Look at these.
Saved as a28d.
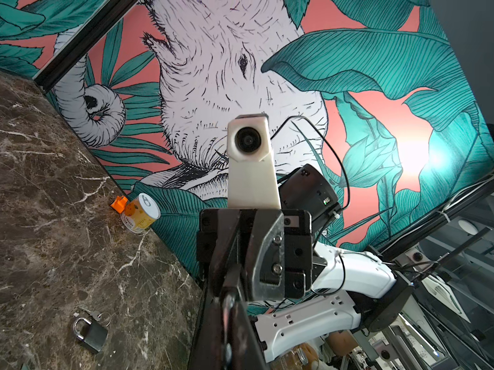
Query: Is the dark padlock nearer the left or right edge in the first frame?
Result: left
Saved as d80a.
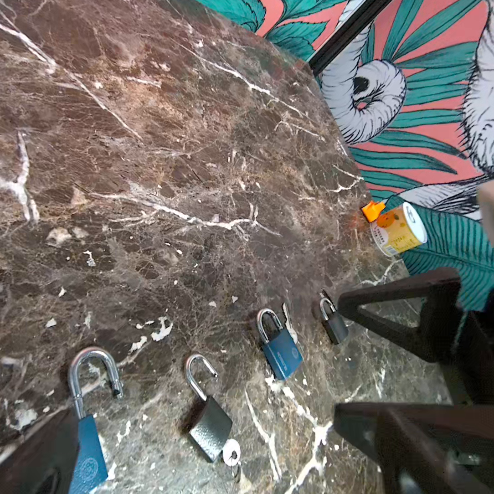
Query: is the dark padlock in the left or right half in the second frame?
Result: right
